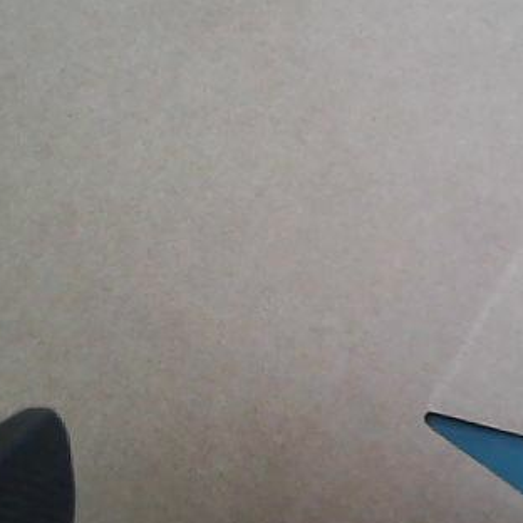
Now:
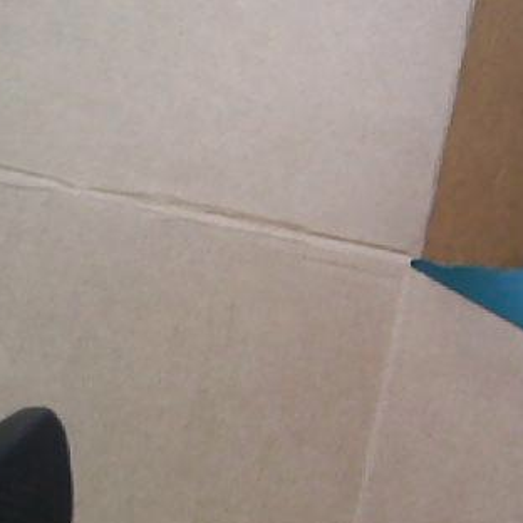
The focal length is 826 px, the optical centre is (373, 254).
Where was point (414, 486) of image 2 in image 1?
out of view
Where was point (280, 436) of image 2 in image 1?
out of view
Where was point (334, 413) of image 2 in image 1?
out of view
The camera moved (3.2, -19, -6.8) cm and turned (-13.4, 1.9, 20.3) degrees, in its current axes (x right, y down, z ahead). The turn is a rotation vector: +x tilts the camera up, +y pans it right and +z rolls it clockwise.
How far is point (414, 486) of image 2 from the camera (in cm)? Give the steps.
Match in image 1: out of view, so can't triangulate
Depth ≈ 25.7 cm
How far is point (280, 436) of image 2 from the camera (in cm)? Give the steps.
Match in image 1: out of view, so can't triangulate
Depth ≈ 26.0 cm
